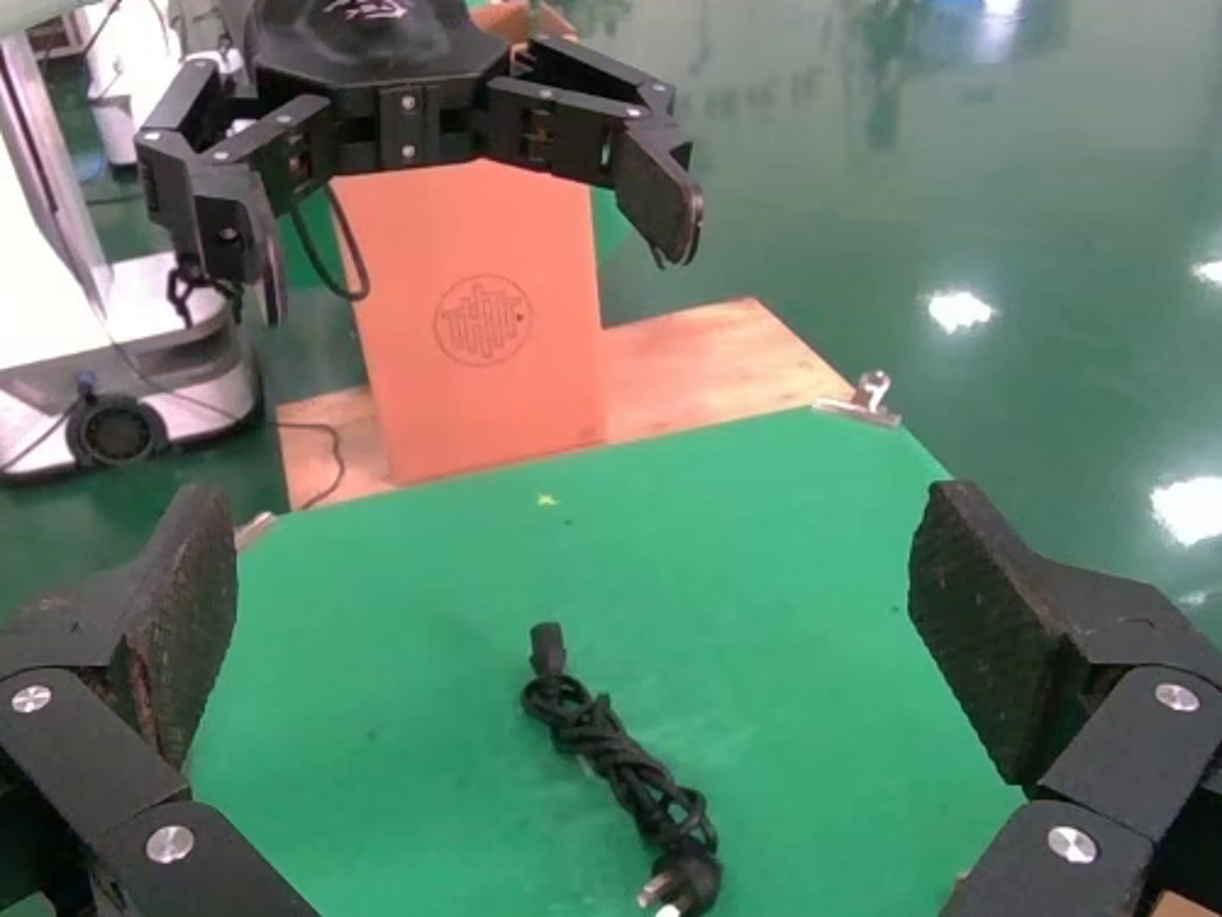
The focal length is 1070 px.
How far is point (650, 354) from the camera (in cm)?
158.7
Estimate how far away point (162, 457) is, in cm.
173.5
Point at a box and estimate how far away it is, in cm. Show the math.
Pixel: (471, 232)
Endpoints: (361, 332), (595, 294)
Size in pixels = sqrt((595 - 361)^2 + (332 - 294)^2) = 237 px
Physical size ≈ 29.4 cm
Depth = focal length * physical size / size in pixels = 1070 * 29.4 / 237 = 132.7 cm
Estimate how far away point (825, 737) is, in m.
0.581
